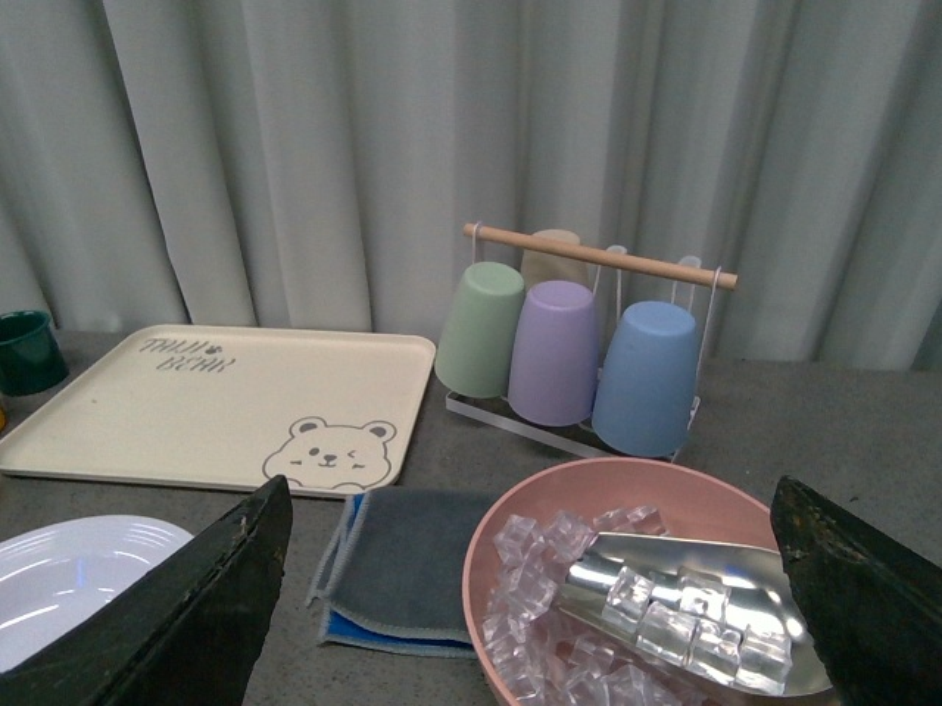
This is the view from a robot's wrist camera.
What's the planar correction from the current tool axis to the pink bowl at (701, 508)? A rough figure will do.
14 cm right and 21 cm down
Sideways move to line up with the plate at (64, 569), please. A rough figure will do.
30 cm left
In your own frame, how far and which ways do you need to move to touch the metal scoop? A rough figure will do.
14 cm right, 18 cm down and 14 cm forward
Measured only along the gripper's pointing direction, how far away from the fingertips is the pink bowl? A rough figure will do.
21 cm
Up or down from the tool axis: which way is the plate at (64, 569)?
down
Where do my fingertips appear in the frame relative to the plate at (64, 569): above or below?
above
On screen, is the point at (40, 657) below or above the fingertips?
below
